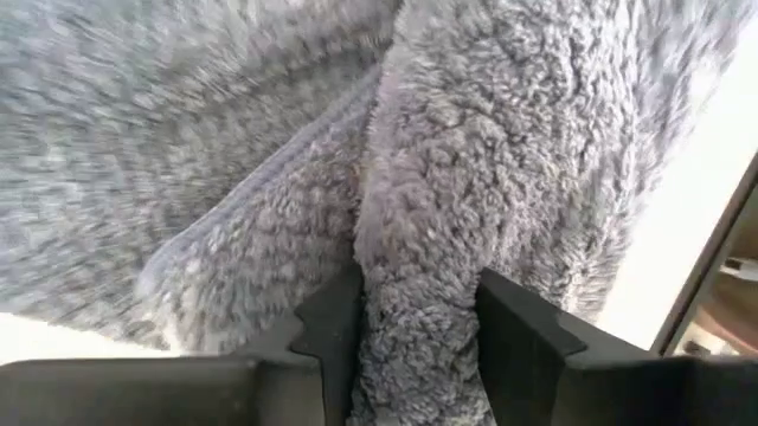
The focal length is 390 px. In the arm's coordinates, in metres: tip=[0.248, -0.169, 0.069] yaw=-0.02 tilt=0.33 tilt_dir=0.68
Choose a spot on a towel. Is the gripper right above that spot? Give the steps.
Towel: pixel (415, 297)
Where the gripper would land: (417, 283)
Gap right in the picture ≈ -0.006 m
Gap up in the picture ≈ 0.001 m
Picture right, in the arm's axes = (cos(yaw), sin(yaw)) = (cos(-0.02), sin(-0.02)) = (1.000, -0.020)
Picture up, in the arm's axes = (-sin(yaw), cos(yaw)) = (0.020, 1.000)
Move = gap right × picture right + gap up × picture up = -0.006 × (1.000, -0.020) + 0.001 × (0.020, 1.000) = (-0.006, 0.001) m
Target = tip + move = (0.248, -0.169) + (-0.006, 0.001) = (0.242, -0.168) m
Distance to move = √((-0.006)² + 0.001²) = 0.006 m
Lined up (within 0.02 m)? 0.006 < 0.02, so yes
